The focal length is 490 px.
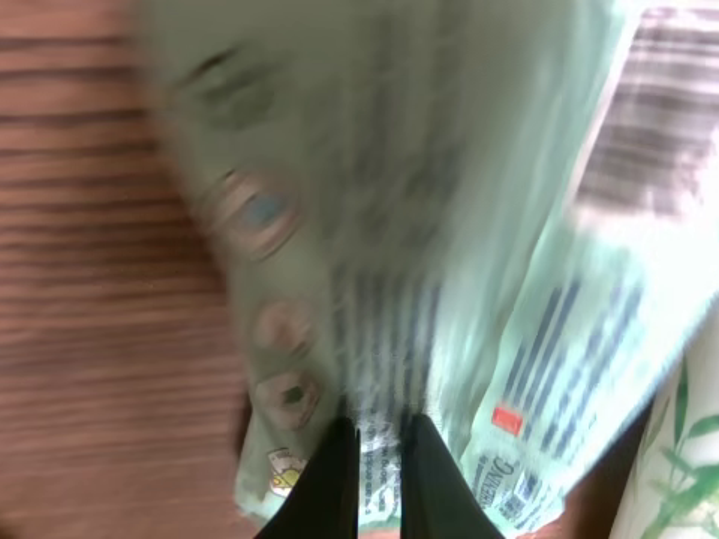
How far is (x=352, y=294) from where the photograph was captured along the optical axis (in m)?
0.097

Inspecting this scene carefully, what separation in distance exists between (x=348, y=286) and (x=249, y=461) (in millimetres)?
56

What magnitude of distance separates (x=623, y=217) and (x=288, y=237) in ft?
0.206

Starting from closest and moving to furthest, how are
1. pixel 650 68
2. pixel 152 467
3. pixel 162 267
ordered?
pixel 650 68 < pixel 162 267 < pixel 152 467

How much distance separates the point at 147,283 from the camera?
0.101 m

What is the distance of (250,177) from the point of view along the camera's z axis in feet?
0.298

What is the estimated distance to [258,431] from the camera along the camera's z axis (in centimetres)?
11.6

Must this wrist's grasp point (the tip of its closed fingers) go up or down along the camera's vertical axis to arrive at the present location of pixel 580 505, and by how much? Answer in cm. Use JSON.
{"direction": "down", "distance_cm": 3.0}

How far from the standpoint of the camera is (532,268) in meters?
0.093

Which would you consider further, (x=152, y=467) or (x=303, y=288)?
(x=152, y=467)

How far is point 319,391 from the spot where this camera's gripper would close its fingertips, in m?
0.015

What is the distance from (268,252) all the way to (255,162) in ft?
0.057

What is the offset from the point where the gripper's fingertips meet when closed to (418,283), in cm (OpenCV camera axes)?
(1.0, -3.1, 0.0)

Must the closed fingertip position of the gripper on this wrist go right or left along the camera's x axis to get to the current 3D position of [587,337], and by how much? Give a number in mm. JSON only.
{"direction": "right", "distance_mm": 44}

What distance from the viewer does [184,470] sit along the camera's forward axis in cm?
12.3

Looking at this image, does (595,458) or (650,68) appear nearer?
(650,68)

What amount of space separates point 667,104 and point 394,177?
0.157ft

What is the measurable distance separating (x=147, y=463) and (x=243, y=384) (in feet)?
0.117

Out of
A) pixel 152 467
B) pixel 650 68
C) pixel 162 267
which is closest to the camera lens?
pixel 650 68

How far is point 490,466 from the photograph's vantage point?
0.110 metres

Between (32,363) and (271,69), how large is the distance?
0.084 metres

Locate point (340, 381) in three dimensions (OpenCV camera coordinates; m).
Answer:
(-0.004, 0.023, 0.101)

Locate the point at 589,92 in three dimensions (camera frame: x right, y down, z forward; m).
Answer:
(0.039, -0.030, 0.081)

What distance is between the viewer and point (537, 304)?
0.310ft

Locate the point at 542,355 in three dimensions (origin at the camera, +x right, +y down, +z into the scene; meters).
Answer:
(0.037, 0.017, 0.097)

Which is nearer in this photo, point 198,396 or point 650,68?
point 650,68

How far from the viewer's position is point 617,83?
80 millimetres
